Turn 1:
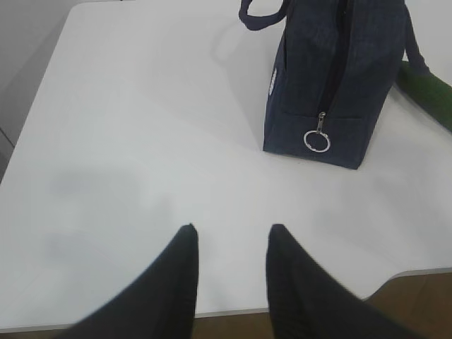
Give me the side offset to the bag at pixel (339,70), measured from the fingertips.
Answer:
7.4 cm to the right
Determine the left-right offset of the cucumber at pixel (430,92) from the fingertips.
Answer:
19.3 cm to the right
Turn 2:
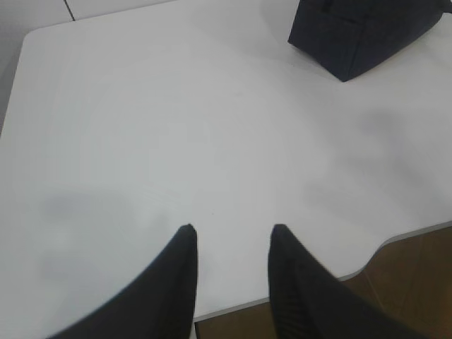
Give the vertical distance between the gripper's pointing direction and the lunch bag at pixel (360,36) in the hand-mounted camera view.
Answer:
6.2 cm up
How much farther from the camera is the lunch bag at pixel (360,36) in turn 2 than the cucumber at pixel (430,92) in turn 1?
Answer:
6.4 cm
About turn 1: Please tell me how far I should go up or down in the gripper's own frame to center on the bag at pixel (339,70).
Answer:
4.6 cm up
